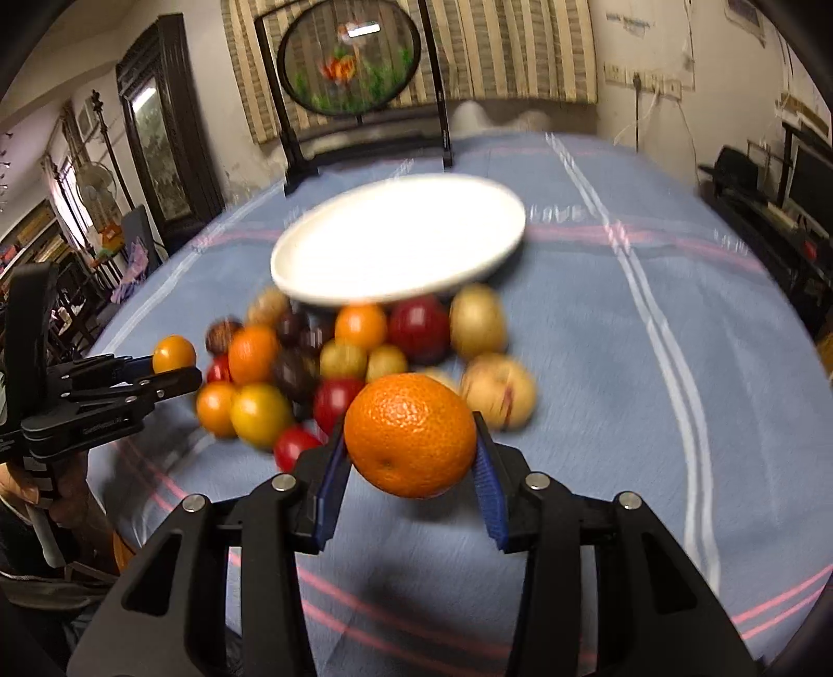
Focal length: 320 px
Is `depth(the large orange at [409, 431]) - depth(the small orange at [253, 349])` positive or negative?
negative
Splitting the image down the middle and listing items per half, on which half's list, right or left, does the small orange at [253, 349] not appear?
right
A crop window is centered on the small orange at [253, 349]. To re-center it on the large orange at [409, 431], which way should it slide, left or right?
right
